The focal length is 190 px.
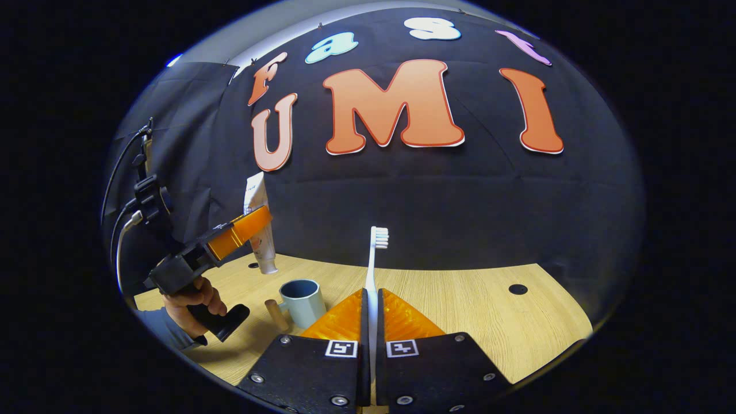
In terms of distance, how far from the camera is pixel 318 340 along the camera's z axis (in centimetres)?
6.8

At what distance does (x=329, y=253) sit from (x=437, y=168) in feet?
1.483

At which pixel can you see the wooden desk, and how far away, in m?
(460, 298), 0.335 m

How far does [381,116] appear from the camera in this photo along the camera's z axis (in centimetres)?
39.8

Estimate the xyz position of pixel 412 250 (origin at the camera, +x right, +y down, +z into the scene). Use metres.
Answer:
(0.118, 0.120, 0.492)

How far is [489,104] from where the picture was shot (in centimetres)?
28.7

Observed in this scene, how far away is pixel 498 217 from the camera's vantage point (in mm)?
373

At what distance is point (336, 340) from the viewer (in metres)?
0.075

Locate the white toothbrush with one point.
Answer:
[372, 279]

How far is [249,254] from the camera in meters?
0.667

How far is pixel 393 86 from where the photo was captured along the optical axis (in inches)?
14.08

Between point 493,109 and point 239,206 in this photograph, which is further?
point 239,206

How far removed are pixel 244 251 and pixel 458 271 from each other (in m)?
0.875

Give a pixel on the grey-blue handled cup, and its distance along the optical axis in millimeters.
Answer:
[302,300], 248 millimeters

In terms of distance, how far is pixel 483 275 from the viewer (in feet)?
1.340

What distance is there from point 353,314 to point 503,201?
16.83 inches

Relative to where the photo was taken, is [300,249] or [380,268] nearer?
[380,268]

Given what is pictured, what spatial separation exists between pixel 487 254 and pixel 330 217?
47.3cm

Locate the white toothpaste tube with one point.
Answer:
(265, 252)

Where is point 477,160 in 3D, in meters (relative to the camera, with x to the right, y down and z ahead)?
(0.243, -0.132, 0.352)

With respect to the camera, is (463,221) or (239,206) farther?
(239,206)
